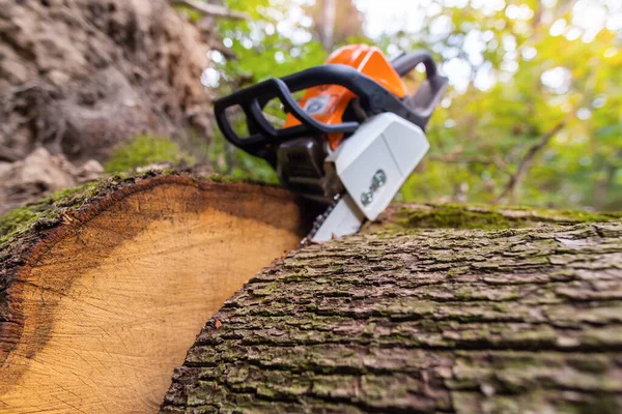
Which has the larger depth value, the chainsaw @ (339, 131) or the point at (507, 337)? the chainsaw @ (339, 131)
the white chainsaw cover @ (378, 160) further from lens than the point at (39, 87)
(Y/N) N
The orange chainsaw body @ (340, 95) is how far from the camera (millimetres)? about 519 millimeters
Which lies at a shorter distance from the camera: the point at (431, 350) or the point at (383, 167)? the point at (431, 350)
